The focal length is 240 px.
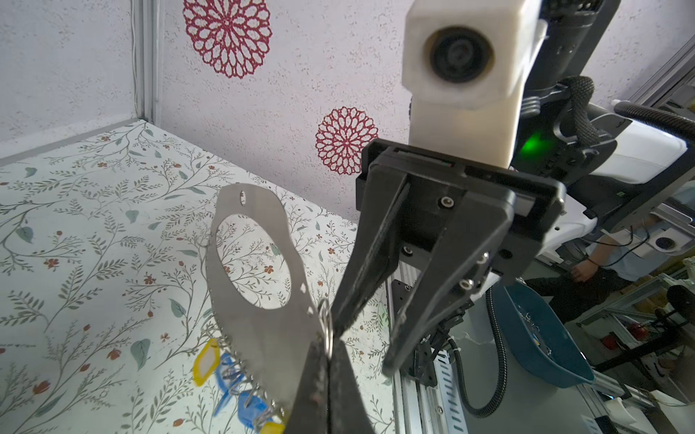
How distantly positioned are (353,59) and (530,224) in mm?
544

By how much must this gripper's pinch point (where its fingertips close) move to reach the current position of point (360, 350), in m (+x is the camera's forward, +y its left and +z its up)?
(0.323, -0.059, -0.168)

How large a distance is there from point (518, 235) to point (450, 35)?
0.10 meters

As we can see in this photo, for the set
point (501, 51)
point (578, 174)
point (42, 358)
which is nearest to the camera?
point (501, 51)

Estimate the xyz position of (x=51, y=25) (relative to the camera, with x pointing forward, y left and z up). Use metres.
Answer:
(0.418, 0.474, 0.309)

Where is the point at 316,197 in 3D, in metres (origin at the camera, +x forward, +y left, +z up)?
(0.743, 0.031, 0.049)

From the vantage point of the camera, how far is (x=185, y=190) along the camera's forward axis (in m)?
0.51

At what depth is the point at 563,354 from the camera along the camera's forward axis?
59.6cm

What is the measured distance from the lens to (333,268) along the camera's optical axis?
1.745 ft

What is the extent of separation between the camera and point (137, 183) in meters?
0.47

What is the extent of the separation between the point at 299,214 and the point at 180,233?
0.26 meters

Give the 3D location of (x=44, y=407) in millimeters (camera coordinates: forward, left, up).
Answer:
(234, 272, -175)

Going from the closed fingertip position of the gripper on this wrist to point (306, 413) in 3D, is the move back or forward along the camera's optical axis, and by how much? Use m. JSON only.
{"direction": "back", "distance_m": 0.030}

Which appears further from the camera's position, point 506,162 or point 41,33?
point 41,33

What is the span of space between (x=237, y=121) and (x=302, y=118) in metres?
0.18

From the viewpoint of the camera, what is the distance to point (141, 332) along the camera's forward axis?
308mm

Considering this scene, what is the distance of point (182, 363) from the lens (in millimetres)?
303

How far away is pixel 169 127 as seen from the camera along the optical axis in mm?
703

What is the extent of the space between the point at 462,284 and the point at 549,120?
142 millimetres

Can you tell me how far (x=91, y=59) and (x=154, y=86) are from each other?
0.467 feet

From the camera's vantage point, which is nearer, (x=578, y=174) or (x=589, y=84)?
(x=589, y=84)

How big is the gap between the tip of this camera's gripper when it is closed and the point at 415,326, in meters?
0.04

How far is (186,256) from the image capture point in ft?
1.34

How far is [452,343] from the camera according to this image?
507mm

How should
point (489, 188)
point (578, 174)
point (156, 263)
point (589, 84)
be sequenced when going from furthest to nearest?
point (156, 263), point (578, 174), point (589, 84), point (489, 188)

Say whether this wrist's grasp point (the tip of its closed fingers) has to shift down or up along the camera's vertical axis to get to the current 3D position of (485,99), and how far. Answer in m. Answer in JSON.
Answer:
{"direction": "up", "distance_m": 0.090}

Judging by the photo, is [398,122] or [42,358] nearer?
[42,358]
